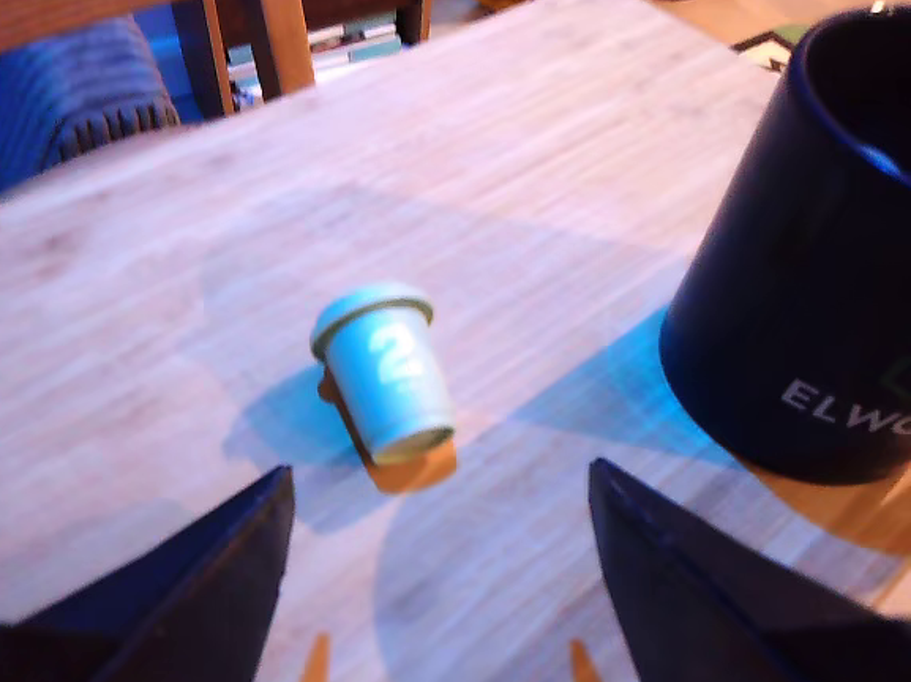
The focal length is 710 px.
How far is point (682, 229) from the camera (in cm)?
26.2
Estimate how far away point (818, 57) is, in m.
0.17
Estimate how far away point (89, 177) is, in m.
0.27
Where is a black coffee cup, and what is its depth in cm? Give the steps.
Location: (787, 343)
Opposite edges: (785, 73), (785, 472)
Size in pixels = 472 − 73 = 399 px
Actual size ≈ 10.5 cm
Depth = focal length × actual size / size in pixels = 710 × 10.5 / 399 = 18.7 cm
